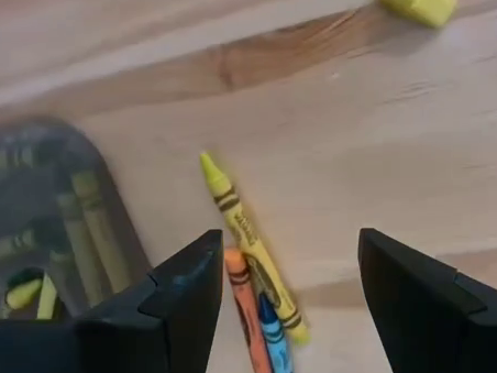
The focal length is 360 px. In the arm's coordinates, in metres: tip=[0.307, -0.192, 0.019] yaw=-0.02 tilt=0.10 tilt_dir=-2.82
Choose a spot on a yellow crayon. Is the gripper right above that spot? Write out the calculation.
Yellow crayon: pixel (227, 198)
Spot straight below the gripper: (295, 207)
Offset right in the image ≈ -0.026 m
Offset up in the image ≈ 0.003 m
Image right, in the arm's axes = (cos(yaw), sin(yaw)) = (cos(-0.02), sin(-0.02)) = (1.000, -0.020)
Image up, in the arm's axes = (-sin(yaw), cos(yaw)) = (0.020, 1.000)
Move = offset right × image right + offset up × image up = -0.026 × (1.000, -0.020) + 0.003 × (0.020, 1.000) = (-0.026, 0.004) m
Goal = tip + move = (0.307, -0.192) + (-0.026, 0.004) = (0.281, -0.188) m
Distance to move = √((-0.026)² + 0.004²) = 0.026 m
Lined up (within 0.02 m)? 0.026 ≥ 0.02, so no
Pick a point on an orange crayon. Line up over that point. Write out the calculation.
Orange crayon: pixel (235, 265)
Spot straight below the gripper: (295, 207)
Offset right in the image ≈ -0.023 m
Offset up in the image ≈ -0.025 m
Image right, in the arm's axes = (cos(yaw), sin(yaw)) = (cos(-0.02), sin(-0.02)) = (1.000, -0.020)
Image up, in the arm's axes = (-sin(yaw), cos(yaw)) = (0.020, 1.000)
Move = offset right × image right + offset up × image up = -0.023 × (1.000, -0.020) + (-0.025) × (0.020, 1.000) = (-0.024, -0.025) m
Goal = tip + move = (0.307, -0.192) + (-0.024, -0.025) = (0.283, -0.217) m
Distance to move = √((-0.024)² + (-0.025)²) = 0.035 m
Lined up before moving (within 0.02 m)? 0.035 ≥ 0.02, so no
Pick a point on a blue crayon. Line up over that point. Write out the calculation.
Blue crayon: pixel (277, 347)
Spot straight below the gripper: (295, 207)
Offset right in the image ≈ -0.006 m
Offset up in the image ≈ -0.068 m
Image right, in the arm's axes = (cos(yaw), sin(yaw)) = (cos(-0.02), sin(-0.02)) = (1.000, -0.020)
Image up, in the arm's axes = (-sin(yaw), cos(yaw)) = (0.020, 1.000)
Move = offset right × image right + offset up × image up = -0.006 × (1.000, -0.020) + (-0.068) × (0.020, 1.000) = (-0.007, -0.068) m
Goal = tip + move = (0.307, -0.192) + (-0.007, -0.068) = (0.300, -0.260) m
Distance to move = √((-0.007)² + (-0.068)²) = 0.068 m
Lined up before moving (within 0.02 m)? 0.068 ≥ 0.02, so no
